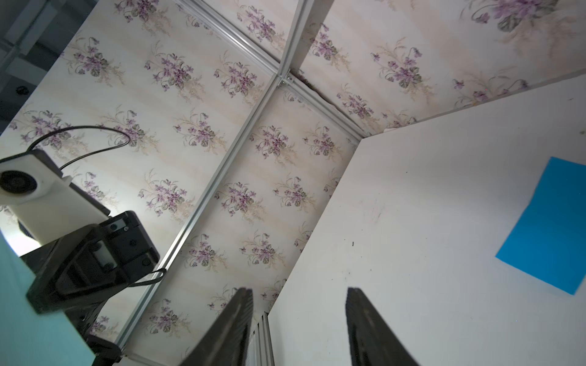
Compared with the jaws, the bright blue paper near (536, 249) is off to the right.
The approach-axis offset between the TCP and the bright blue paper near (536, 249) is 11 cm.
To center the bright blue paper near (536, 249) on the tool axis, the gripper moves 26 cm right and 8 cm down.
